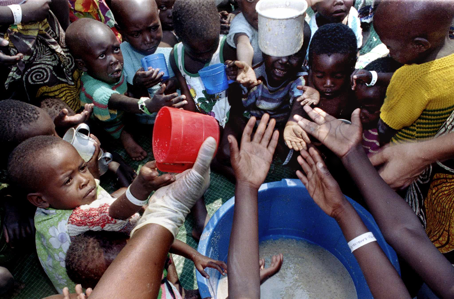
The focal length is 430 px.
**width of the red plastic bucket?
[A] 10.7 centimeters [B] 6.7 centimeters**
[A] 10.7 centimeters

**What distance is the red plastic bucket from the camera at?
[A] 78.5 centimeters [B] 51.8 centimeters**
[A] 78.5 centimeters

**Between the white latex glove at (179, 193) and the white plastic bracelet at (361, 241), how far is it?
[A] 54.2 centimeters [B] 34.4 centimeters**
[B] 34.4 centimeters

